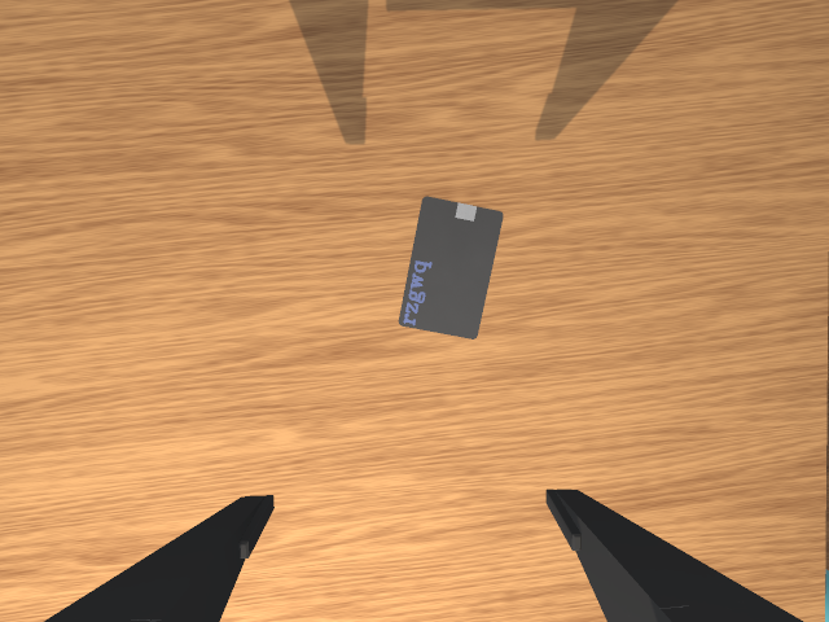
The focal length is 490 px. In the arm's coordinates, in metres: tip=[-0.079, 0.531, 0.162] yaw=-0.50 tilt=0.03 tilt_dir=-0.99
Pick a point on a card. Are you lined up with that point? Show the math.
Card: at (450, 267)
Going straight down, the gripper lands at: (401, 344)
Error right in the image ≈ 0.033 m
Error up in the image ≈ 0.051 m
Image right, in the arm's axes = (cos(yaw), sin(yaw)) = (cos(-0.50), sin(-0.50)) = (0.878, -0.479)
Image up, in the arm's axes = (-sin(yaw), cos(yaw)) = (0.479, 0.878)
Move = error right × image right + error up × image up = 0.033 × (0.878, -0.479) + 0.051 × (0.479, 0.878) = (0.053, 0.029) m
New position = tip + move = (-0.079, 0.531) + (0.053, 0.029) = (-0.026, 0.560) m
Length of the move = √(0.053² + 0.029²) = 0.060 m
Lined up (within 0.02 m)? 0.060 ≥ 0.02, so no
